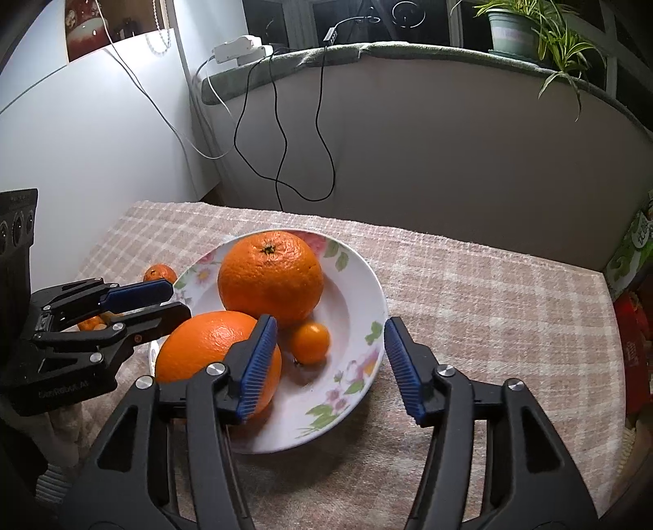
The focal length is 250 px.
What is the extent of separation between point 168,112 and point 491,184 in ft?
2.518

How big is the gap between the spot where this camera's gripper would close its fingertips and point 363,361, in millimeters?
30

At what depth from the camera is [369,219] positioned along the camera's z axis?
0.612 metres

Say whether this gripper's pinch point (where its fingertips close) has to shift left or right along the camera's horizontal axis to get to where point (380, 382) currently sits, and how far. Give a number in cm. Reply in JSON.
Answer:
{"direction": "right", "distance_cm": 3.3}

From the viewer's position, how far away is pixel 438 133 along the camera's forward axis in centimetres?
39.9

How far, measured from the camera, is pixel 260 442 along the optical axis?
103mm

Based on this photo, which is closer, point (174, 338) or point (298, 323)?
point (174, 338)

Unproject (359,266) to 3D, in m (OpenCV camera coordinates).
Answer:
(0.022, 0.006, 0.181)

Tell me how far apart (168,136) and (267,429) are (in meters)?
0.661

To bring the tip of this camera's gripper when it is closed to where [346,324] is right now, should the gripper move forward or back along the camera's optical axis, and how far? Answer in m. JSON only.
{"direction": "forward", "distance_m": 0.036}

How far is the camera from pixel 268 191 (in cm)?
66.2

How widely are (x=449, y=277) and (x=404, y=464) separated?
15.4 cm

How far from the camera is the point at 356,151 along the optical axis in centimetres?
49.2

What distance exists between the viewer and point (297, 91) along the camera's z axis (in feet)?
1.389

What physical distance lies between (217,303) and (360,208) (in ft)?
1.516

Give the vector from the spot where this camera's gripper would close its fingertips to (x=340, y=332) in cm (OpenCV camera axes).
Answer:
(0.7, 1.4, 3.4)

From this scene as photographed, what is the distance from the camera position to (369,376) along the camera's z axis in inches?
4.80

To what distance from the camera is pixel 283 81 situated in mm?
412

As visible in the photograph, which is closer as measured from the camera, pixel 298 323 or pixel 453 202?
pixel 298 323

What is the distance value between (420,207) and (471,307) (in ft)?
1.301

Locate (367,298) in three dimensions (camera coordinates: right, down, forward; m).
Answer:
(0.026, 0.027, 0.164)

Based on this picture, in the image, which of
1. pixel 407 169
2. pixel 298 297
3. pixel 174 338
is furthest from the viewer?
pixel 407 169

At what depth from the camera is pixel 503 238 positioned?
0.490 meters

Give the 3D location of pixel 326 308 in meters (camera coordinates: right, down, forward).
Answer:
(-0.002, 0.038, 0.182)

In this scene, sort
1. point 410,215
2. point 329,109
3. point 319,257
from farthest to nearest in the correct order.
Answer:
point 410,215 > point 329,109 > point 319,257

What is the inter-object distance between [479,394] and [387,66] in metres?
0.477
